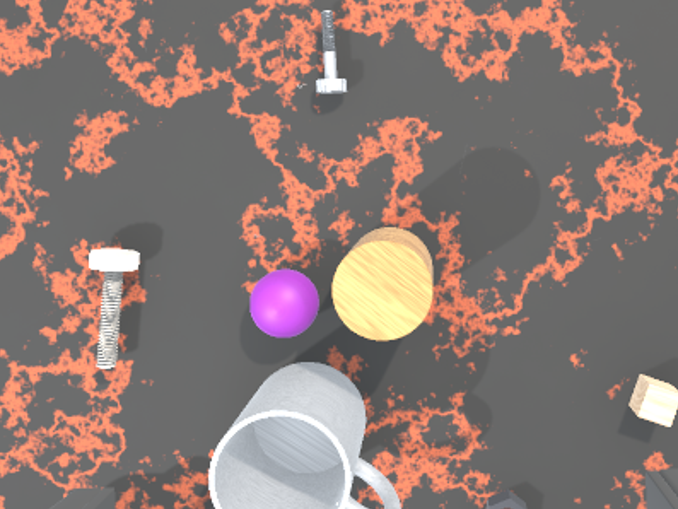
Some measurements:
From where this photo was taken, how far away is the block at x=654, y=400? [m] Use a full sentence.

Looking through the camera, the block at x=654, y=400 is about 0.467 meters away.

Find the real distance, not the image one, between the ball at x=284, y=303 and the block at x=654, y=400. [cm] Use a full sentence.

From the ball at x=284, y=303 to the block at x=654, y=400 it is 24.2 centimeters.

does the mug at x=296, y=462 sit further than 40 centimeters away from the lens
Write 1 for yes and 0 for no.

1

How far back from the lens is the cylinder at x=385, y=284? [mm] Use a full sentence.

Seen from the camera, the cylinder at x=385, y=284 lies at a depth of 422 millimeters.

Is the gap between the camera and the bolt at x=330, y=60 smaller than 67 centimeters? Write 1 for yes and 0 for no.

1

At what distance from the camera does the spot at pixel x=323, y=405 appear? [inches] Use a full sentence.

In this image, the depth of the spot at pixel x=323, y=405 is roughly 17.5 inches.

